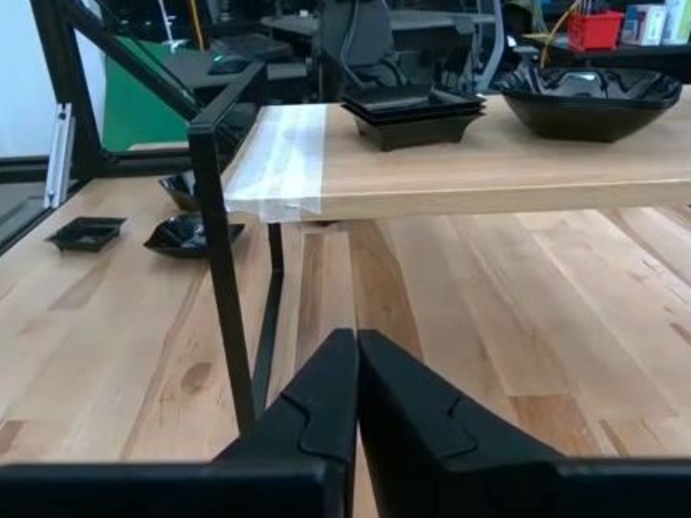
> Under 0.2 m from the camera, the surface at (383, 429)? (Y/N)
Y
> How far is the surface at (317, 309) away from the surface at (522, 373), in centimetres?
around 15.8 cm
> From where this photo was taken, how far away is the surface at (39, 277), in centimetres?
around 47.6 cm
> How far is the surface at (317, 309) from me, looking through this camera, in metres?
around 0.416 m
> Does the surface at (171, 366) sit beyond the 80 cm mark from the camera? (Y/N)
N
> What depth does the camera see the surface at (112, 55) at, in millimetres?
around 658 mm
